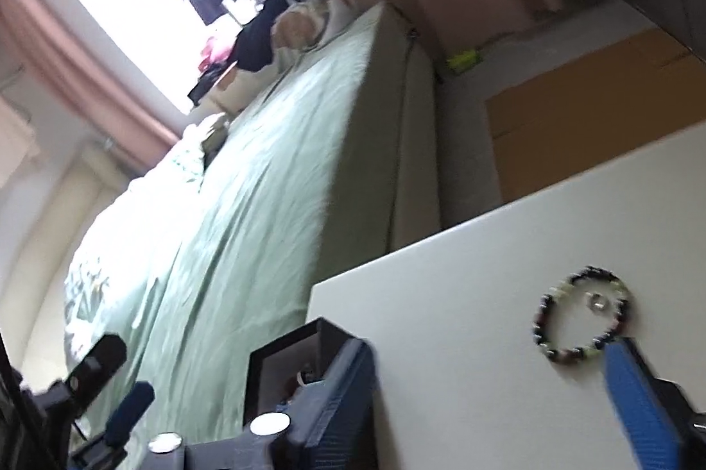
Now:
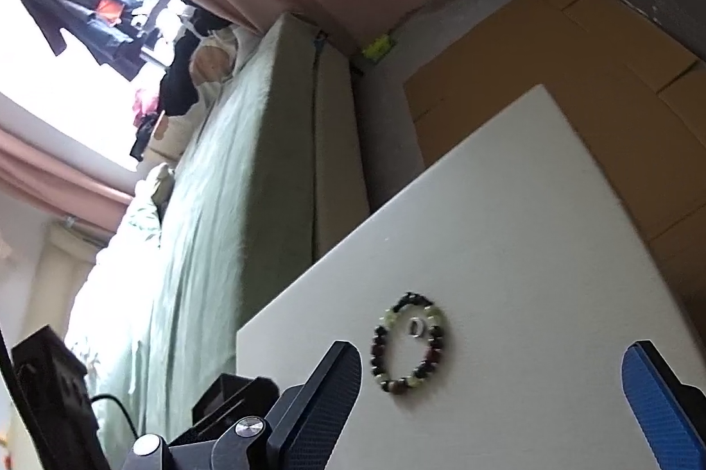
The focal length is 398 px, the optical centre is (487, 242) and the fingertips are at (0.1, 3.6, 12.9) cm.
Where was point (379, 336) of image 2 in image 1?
[547, 306]
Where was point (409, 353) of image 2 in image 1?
[584, 325]
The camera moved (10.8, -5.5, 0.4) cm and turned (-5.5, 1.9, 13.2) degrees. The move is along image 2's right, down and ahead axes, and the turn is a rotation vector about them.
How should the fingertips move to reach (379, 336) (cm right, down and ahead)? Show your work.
Same point in image 1: (547, 306)
Lens distortion: small
With the camera's turn undone = (547, 306) rotated by (5.5, -1.9, -13.2) degrees = (542, 254)
Disparity in x = 542 − 379 = 163 px
Pixels from centre = 542 − 487 = 55 px
Depth = (focal length × move right − pixels from centre × move ahead) ÷ disparity = (398 × 10.8 − 55 × 0.4) ÷ 163 = (4298.4 − 22) ÷ 163 = 4276.4 ÷ 163 = 26.2 cm
Right of the camera ≈ -7.5 cm
Down from the camera ≈ 6.5 cm
Offset = (right, down, depth) − fingertips = (-7.5, 6.5, 26.2) − (0.1, 3.6, 12.9) = (-7.6, 2.9, 13.3) cm
Between the fingers? no
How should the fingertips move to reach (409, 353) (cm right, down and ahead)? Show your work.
Same point in image 1: (584, 325)
Lens distortion: small
With the camera's turn undone = (584, 325) rotated by (5.5, -1.9, -13.2) degrees = (581, 263)
Disparity in x = 581 − 409 = 172 px
Pixels from centre = 581 − 487 = 94 px
Depth = (focal length × move right − pixels from centre × move ahead) ÷ disparity = (398 × 10.8 − 94 × 0.4) ÷ 172 = (4298.4 − 37.6) ÷ 172 = 4260.8 ÷ 172 = 24.8 cm
Right of the camera ≈ -5.1 cm
Down from the camera ≈ 7.2 cm
Offset = (right, down, depth) − fingertips = (-5.1, 7.2, 24.8) − (0.1, 3.6, 12.9) = (-5.2, 3.6, 11.9) cm
Between the fingers? no
